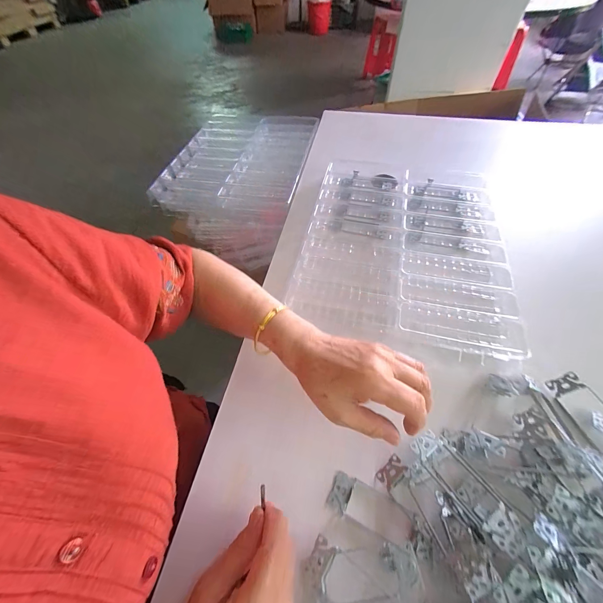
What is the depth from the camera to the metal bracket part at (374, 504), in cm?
29.4
